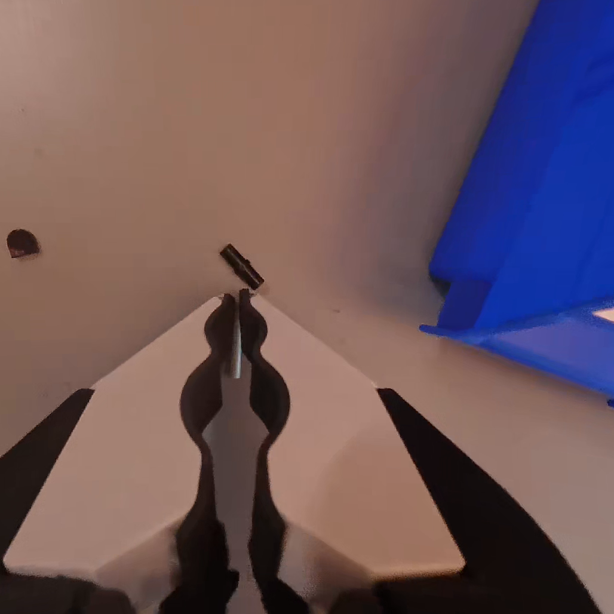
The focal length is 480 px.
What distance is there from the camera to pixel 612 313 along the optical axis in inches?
6.21

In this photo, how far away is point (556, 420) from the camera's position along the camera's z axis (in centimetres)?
18.0

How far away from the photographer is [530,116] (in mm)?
134

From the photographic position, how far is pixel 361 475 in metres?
0.077

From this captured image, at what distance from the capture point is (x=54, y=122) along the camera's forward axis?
13.8 cm

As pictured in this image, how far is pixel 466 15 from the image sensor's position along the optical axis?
0.161 meters

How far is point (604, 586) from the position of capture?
18.9 cm

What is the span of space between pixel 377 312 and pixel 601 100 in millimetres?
79

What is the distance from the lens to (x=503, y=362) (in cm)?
17.4

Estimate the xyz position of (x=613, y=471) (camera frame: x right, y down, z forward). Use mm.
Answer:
(106, 60, 186)

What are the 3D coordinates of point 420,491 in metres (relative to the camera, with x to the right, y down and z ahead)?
(0.017, 0.029, 0.076)

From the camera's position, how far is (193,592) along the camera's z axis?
0.516 ft

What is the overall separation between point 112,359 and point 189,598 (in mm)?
89

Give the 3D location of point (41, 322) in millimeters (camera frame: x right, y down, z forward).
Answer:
(-85, 6, 141)
